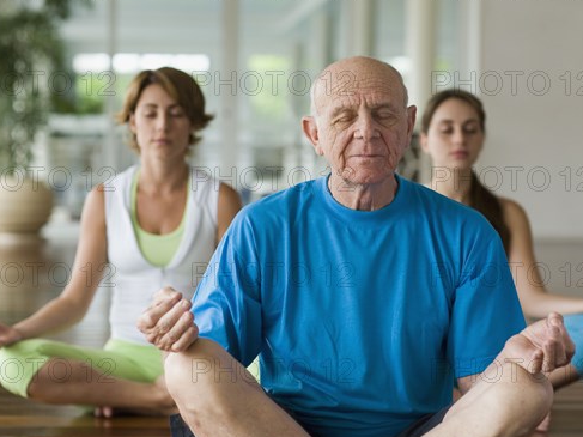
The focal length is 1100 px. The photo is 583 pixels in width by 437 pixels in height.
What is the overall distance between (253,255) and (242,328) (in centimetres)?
14

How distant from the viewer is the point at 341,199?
2.15 meters

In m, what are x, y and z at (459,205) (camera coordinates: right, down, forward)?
(0.33, -0.03, 2.17)

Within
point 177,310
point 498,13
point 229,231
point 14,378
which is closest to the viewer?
point 177,310

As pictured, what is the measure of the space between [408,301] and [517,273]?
1.40 m

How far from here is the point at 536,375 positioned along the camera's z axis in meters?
1.84

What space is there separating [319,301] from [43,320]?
1.41 m

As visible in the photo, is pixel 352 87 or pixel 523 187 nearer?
pixel 352 87

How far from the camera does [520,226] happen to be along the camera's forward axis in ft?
11.3

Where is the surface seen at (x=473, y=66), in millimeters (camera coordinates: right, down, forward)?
(1811, -1513, 10886)

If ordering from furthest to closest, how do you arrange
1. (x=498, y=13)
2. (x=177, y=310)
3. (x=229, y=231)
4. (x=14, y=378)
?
(x=498, y=13), (x=14, y=378), (x=229, y=231), (x=177, y=310)

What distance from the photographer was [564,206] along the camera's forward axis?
1088cm

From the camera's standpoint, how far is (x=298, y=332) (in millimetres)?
2107

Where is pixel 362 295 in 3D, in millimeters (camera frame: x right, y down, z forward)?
(134, 145, 2083)

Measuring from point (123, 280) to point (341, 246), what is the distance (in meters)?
1.46

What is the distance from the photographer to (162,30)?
1121 centimetres

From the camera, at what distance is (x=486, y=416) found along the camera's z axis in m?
1.83

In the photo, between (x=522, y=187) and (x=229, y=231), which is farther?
(x=522, y=187)

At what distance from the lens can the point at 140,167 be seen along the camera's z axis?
3.57m

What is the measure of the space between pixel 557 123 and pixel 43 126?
495 cm

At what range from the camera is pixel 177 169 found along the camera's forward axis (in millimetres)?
3499

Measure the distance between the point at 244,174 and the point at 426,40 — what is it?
2.31 meters

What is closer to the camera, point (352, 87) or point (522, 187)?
point (352, 87)
